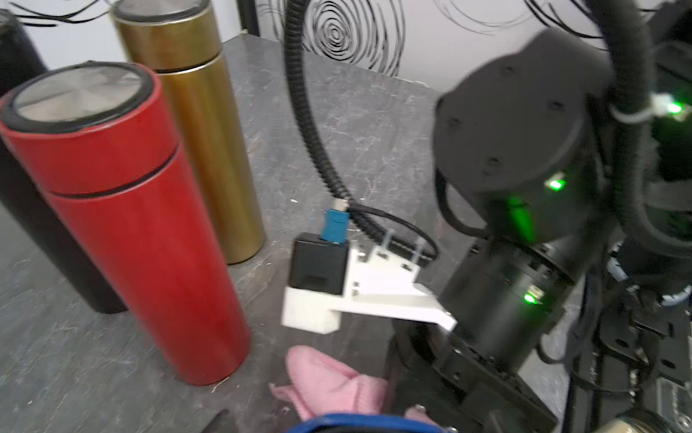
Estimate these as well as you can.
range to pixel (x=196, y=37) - 9 inches
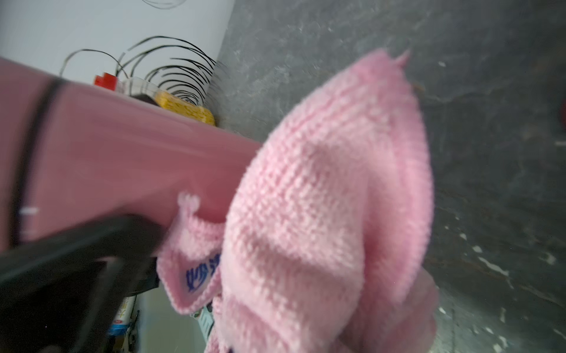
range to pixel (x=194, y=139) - 3 inches
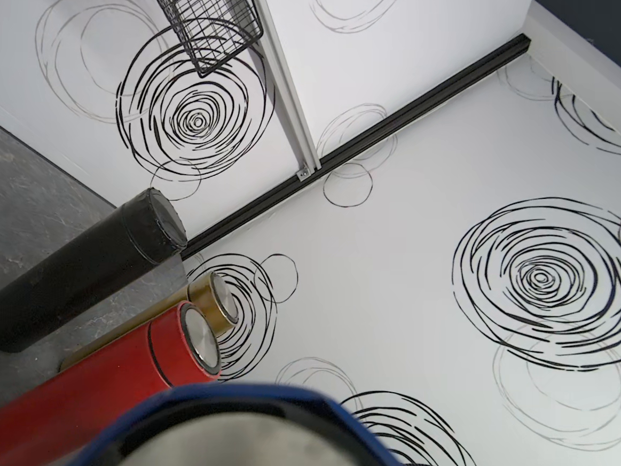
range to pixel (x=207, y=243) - 38 inches
